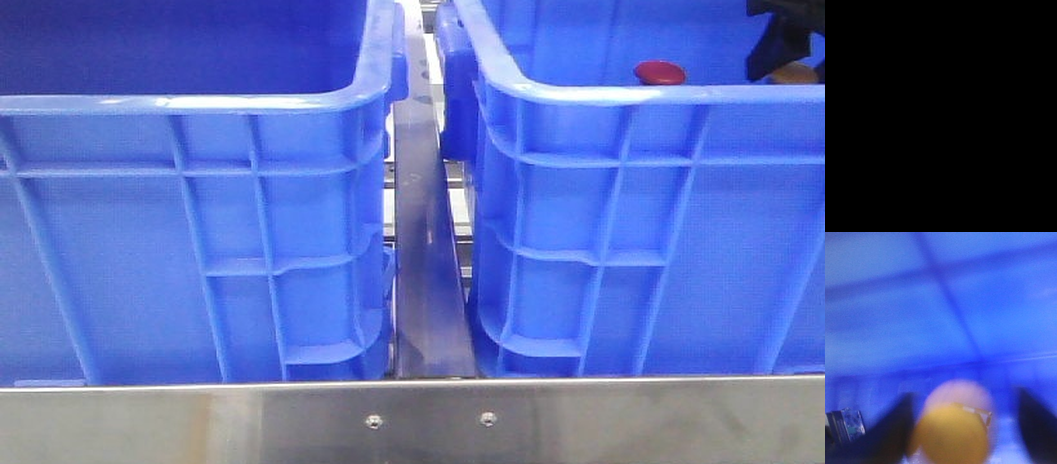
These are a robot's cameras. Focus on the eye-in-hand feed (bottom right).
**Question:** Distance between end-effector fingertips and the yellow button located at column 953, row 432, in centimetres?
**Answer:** 1.4 cm.

